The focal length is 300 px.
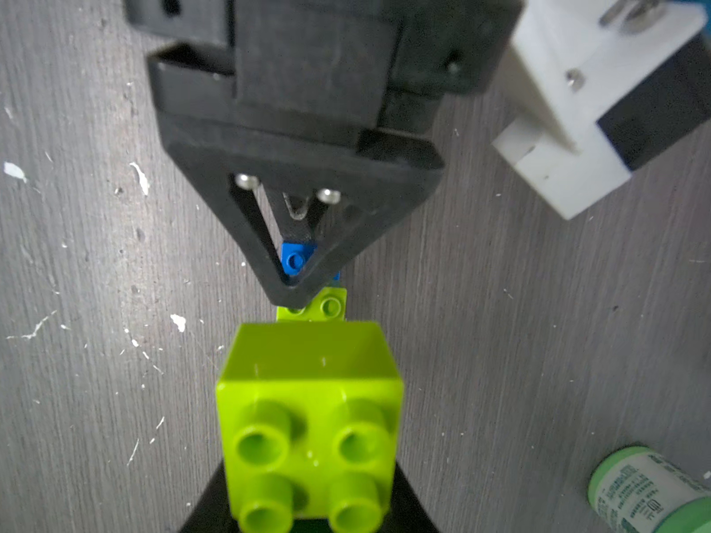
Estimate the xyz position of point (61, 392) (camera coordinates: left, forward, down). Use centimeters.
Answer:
(17.4, 15.6, 7.0)

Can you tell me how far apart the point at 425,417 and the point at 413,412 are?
0.010 m

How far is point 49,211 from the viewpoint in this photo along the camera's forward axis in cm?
13.6

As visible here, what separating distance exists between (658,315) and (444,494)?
0.603 feet

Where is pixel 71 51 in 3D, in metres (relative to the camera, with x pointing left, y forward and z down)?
(0.134, 0.126, -0.095)

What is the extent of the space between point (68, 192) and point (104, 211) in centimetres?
1.9

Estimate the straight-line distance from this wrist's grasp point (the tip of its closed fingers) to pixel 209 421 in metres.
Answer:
0.123

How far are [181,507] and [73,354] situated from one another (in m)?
0.118

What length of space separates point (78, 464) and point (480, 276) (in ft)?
0.898

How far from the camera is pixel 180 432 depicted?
0.577 ft

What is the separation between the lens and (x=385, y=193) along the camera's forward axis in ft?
0.239

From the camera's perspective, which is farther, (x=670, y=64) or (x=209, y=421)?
(x=209, y=421)

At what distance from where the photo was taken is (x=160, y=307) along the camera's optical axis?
0.158 metres

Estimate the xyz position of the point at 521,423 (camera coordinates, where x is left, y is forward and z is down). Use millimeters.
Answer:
(-114, 224, 102)

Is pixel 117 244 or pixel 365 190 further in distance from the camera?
pixel 117 244

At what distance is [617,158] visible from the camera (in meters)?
0.100

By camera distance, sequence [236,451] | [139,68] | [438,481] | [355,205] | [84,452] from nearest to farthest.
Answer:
[236,451] → [355,205] → [139,68] → [84,452] → [438,481]

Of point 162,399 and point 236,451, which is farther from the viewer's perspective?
point 162,399

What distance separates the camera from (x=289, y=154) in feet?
0.212

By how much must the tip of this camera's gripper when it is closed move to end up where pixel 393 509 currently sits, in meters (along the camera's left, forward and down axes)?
(-0.019, -0.032, -0.005)

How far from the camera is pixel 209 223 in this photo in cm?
15.4

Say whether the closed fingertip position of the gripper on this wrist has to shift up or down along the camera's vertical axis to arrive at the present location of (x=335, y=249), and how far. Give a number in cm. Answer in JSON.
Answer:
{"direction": "up", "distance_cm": 5.6}

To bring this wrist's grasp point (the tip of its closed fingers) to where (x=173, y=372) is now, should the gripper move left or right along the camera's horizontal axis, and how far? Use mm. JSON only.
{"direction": "left", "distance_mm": 98}

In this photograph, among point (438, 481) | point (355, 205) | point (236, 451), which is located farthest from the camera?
point (438, 481)

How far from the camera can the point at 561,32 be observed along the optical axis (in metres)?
0.084

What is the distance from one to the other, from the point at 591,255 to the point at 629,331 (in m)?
0.062

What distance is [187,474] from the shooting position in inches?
7.19
